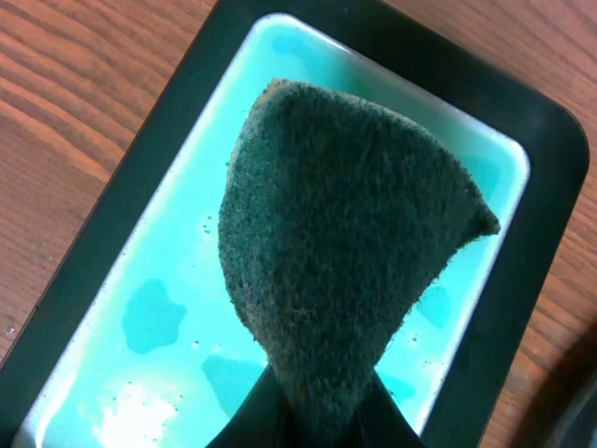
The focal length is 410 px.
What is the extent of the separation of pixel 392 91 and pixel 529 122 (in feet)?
0.24

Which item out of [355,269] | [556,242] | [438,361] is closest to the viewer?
[355,269]

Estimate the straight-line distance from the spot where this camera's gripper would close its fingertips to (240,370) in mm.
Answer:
114

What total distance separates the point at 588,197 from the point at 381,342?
0.22 meters

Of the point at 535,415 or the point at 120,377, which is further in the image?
the point at 535,415

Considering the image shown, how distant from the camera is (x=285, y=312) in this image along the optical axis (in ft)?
0.23

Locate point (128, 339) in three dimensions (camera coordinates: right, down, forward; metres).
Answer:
(-0.080, 0.054, 0.194)

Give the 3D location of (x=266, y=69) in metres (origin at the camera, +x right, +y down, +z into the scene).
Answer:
(-0.016, -0.081, 0.212)

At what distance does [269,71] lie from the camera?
0.694ft

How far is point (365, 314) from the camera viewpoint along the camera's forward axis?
0.07 meters

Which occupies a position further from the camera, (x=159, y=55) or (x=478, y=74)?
(x=159, y=55)

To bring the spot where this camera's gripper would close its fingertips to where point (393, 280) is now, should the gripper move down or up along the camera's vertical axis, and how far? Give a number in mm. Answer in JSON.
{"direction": "up", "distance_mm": 24}

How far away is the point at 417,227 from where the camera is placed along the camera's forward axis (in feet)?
0.24

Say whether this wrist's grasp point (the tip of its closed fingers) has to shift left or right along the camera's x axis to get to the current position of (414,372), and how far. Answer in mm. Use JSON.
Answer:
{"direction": "right", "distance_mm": 56}

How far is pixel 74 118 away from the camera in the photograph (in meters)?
0.20

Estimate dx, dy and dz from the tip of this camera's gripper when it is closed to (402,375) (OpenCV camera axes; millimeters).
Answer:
(49, 44, 109)

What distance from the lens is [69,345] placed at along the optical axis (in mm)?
190

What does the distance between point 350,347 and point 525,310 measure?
0.484ft

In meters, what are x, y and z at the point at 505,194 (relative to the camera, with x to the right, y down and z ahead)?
(0.114, -0.016, 0.217)

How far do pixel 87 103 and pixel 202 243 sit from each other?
0.09m

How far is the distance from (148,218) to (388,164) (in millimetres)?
156

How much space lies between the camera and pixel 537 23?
9.22 inches

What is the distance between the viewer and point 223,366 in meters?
0.20

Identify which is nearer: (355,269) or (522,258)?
(355,269)

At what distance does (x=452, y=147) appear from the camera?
0.22 meters

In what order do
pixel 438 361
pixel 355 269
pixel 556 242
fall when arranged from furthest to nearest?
pixel 438 361, pixel 556 242, pixel 355 269

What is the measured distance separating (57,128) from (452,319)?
222 mm
